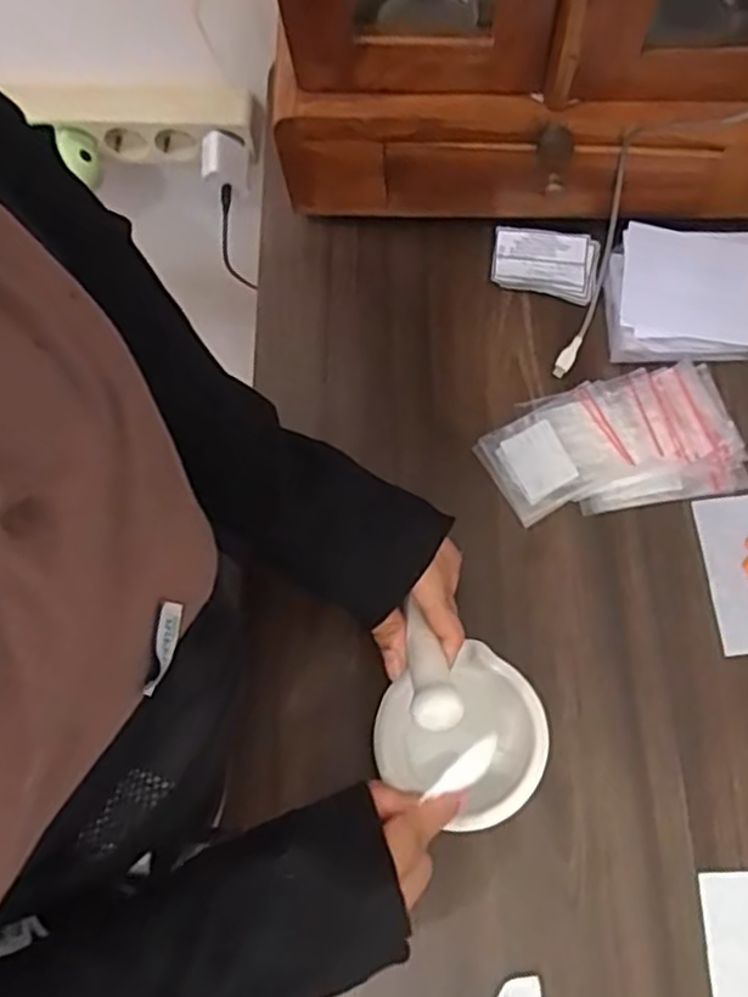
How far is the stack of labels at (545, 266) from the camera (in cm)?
61.5
